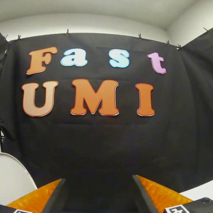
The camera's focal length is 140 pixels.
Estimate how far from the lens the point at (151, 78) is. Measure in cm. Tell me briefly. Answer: 125.4 cm, roughly.
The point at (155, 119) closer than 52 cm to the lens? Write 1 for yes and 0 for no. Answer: 0
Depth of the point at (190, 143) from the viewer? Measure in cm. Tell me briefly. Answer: Roughly 113.3 cm.
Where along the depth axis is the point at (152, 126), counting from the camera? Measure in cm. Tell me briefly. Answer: Approximately 114.3 cm.
